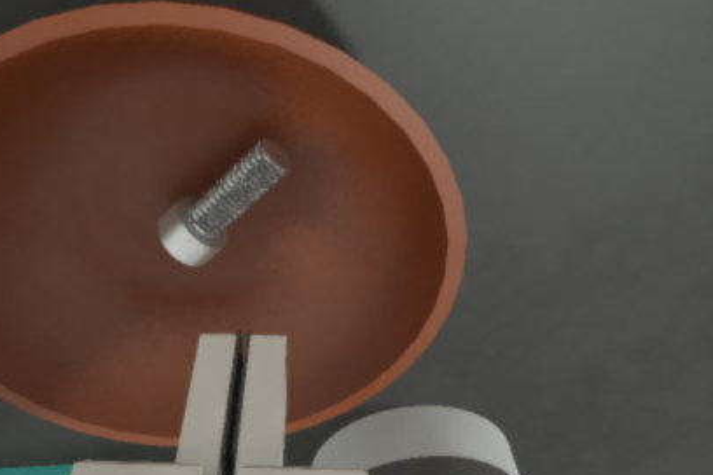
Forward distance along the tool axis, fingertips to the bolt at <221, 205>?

2.5 centimeters

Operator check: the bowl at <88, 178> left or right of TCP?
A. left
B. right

A. left

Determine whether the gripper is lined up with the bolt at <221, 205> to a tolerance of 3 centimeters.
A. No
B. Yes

B. Yes

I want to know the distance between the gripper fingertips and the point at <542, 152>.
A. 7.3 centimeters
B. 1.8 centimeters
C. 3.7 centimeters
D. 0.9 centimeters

A. 7.3 centimeters

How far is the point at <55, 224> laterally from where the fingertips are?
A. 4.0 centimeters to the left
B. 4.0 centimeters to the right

A. 4.0 centimeters to the left

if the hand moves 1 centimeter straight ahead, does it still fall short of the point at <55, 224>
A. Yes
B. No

A. Yes

